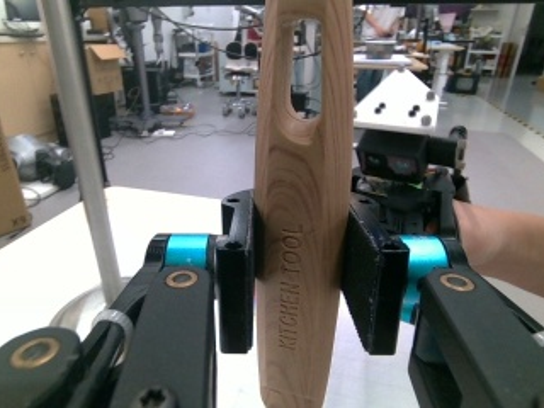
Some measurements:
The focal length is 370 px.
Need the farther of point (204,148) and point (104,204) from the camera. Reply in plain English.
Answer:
It would be point (204,148).
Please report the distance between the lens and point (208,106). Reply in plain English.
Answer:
I'd say 4.35 meters.
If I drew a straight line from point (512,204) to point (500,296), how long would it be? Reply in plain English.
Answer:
About 2.51 meters apart.
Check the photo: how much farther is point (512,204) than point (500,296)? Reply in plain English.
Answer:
Around 2.11 meters, I think.
